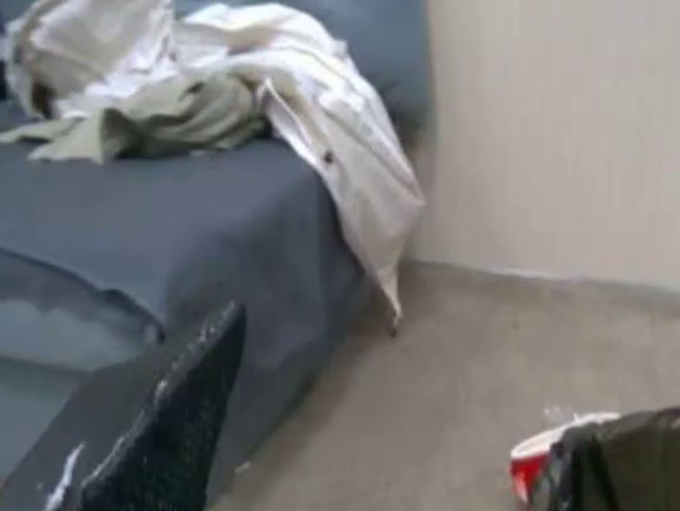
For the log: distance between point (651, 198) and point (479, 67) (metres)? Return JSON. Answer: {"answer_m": 0.394}
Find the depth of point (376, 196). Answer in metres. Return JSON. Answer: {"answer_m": 0.971}
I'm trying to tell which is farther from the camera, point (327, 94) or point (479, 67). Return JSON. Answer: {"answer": "point (479, 67)"}
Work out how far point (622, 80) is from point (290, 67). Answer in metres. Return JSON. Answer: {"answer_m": 0.619}
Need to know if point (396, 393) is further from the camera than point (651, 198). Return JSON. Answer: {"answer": false}
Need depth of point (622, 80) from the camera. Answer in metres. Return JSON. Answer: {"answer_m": 1.091}
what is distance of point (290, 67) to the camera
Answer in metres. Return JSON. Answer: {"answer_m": 0.999}
